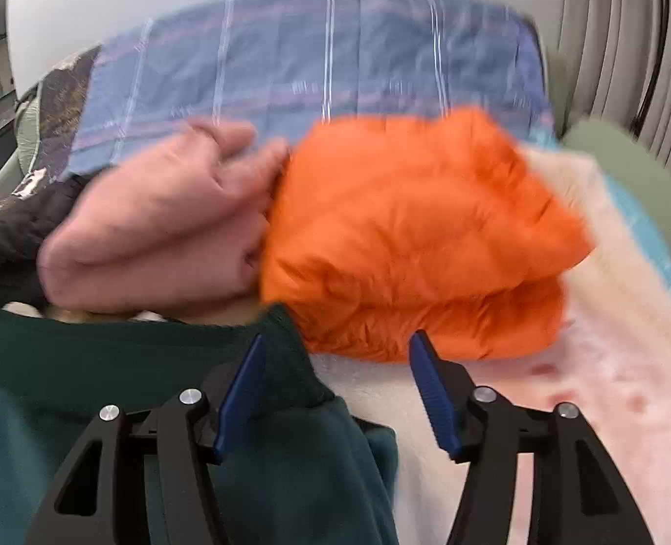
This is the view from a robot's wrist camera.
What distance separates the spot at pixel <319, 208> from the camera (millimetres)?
206 mm.
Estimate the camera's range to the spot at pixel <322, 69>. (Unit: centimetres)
66.6 cm.
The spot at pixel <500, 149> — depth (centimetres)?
20.9 cm.
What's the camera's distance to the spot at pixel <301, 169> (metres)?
0.264 m.
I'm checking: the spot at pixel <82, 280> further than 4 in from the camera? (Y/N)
Y.
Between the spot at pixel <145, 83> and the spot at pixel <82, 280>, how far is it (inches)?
32.6 in.
